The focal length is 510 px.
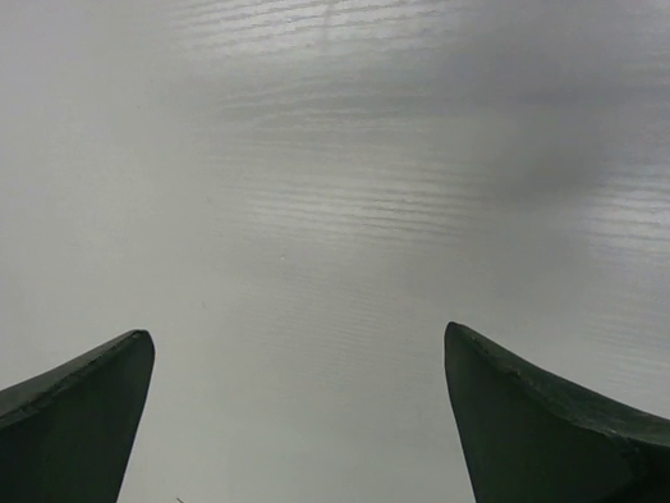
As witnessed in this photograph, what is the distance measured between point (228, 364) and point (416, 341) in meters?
0.124

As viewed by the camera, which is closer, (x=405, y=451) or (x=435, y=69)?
(x=435, y=69)

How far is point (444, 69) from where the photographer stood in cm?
18.1

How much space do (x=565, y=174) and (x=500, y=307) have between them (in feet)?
0.201

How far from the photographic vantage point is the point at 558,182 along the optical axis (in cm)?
18.3

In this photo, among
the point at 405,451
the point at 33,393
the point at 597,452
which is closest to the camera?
the point at 597,452

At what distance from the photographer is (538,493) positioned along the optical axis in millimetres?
86

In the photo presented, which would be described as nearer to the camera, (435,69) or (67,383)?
(67,383)

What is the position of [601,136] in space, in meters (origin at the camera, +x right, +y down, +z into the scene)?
(0.088, -0.038, 0.171)

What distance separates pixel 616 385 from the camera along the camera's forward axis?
209 mm

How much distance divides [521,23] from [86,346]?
34.0 centimetres

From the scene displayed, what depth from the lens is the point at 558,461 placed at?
0.260 ft

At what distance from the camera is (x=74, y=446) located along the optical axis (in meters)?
0.097

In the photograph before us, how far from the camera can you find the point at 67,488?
0.306 feet

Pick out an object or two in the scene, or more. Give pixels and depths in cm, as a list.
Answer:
- white table [312, 154]: 21.6 cm

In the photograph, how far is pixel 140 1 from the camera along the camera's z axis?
215 mm

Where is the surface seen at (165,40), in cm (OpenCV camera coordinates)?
(-7.3, -9.1, 21.8)

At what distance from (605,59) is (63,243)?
30.4 centimetres
